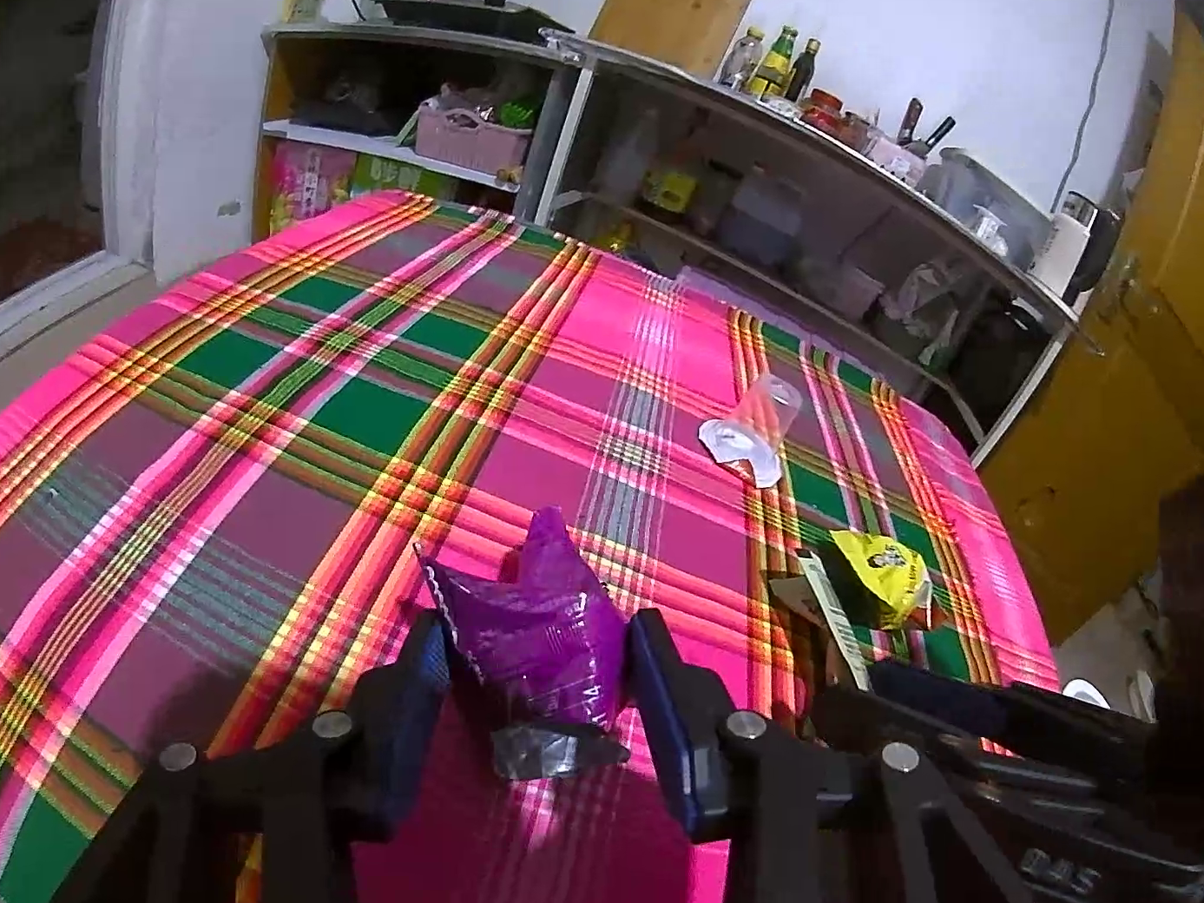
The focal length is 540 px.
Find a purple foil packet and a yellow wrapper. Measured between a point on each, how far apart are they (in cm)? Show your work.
Purple foil packet: pixel (540, 642), depth ≈ 10.9 cm
Yellow wrapper: pixel (887, 567), depth ≈ 18.8 cm
Offset across the image ≈ 14.5 cm
Depth offset = 18.8 - 10.9 = 7.9 cm
Straight-line distance = √(offset across the image² + depth offset²) = √(14.5² + 7.9²) = 16.5 cm
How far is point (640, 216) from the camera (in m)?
1.078
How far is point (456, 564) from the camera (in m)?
0.164
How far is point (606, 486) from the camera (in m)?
0.210
